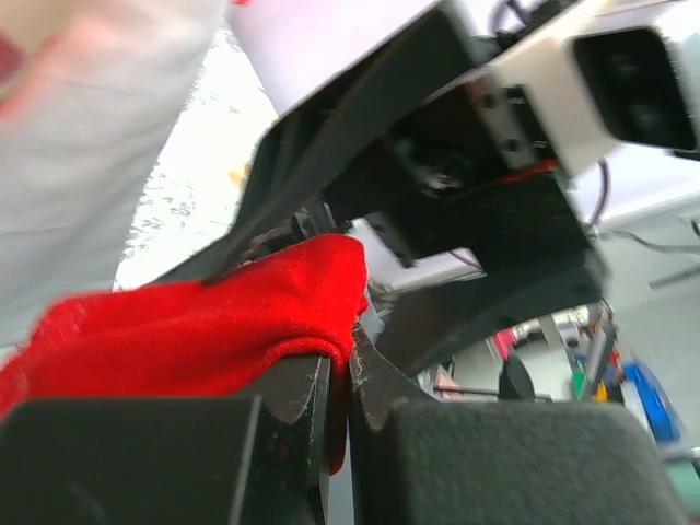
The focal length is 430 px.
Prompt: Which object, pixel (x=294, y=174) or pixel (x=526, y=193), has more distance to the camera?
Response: Farther: pixel (x=526, y=193)

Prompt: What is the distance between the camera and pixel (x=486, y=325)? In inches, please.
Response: I'd say 7.3 in.

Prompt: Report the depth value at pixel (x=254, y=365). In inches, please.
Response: That's 4.3 in.

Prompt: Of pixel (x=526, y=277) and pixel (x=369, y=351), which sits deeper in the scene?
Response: It's pixel (x=526, y=277).

